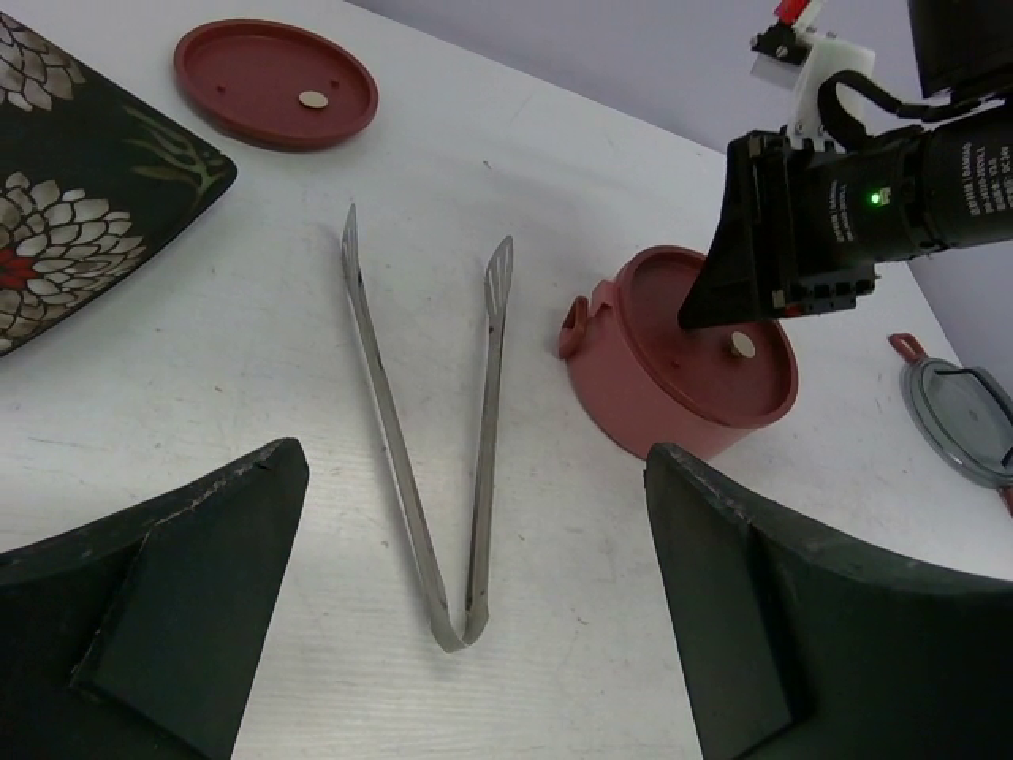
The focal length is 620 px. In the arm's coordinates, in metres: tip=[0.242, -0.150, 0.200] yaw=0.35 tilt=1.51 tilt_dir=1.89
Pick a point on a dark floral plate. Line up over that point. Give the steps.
Dark floral plate: at (103, 178)
Going straight down, the gripper lands at: (310, 636)
Gap right in the image: about -0.166 m
Gap up in the image: about 0.235 m
Image right, in the arm's axes = (cos(yaw), sin(yaw)) = (cos(0.35), sin(0.35)) = (0.939, 0.343)
Image up, in the arm's axes = (-sin(yaw), cos(yaw)) = (-0.343, 0.939)
Move = gap right * image right + gap up * image up = -0.166 * (0.939, 0.343) + 0.235 * (-0.343, 0.939) = (-0.236, 0.164) m
Goal = tip + move = (0.242, -0.150) + (-0.236, 0.164) = (0.006, 0.014) m
Length of the move = sqrt((-0.236)^2 + 0.164^2) = 0.287 m
Lined up already (within 0.02 m)? 0.287 >= 0.02, so no
